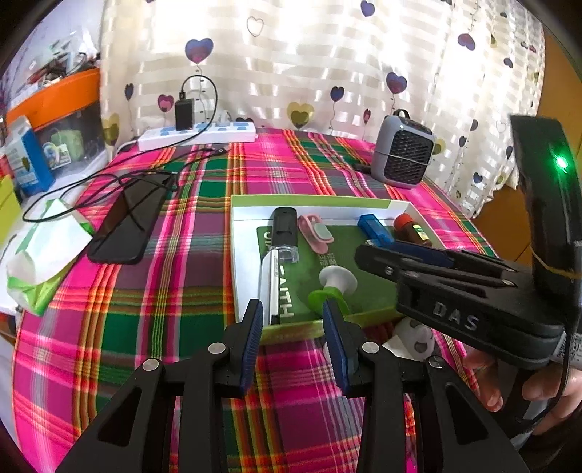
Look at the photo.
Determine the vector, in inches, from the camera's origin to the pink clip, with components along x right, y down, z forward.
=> (0.9, -0.7, 8.8)
